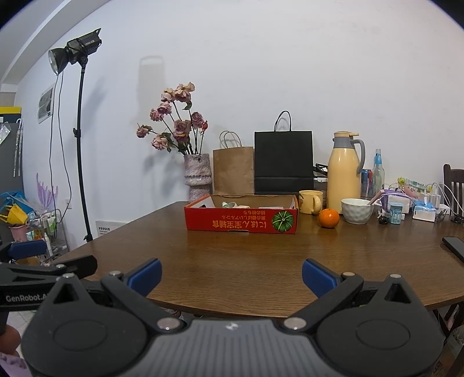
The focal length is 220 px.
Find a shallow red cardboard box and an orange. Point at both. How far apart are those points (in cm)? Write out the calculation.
Shallow red cardboard box: pixel (205, 214), depth ≈ 62.2 cm
Orange: pixel (329, 217), depth ≈ 58.9 cm
Offset in the image plane ≈ 36.3 cm
Depth offset = 62.2 - 58.9 = 3.3 cm
Total distance = sqrt(offset in the image plane^2 + depth offset^2) = sqrt(36.3^2 + 3.3^2) = 36.4 cm
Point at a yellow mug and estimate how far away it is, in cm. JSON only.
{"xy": [310, 203], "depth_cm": 76.6}
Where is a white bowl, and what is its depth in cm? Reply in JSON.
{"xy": [356, 211], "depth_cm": 59.9}
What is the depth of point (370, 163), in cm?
88.2
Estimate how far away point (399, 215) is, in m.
0.579
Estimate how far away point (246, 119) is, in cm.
99.2
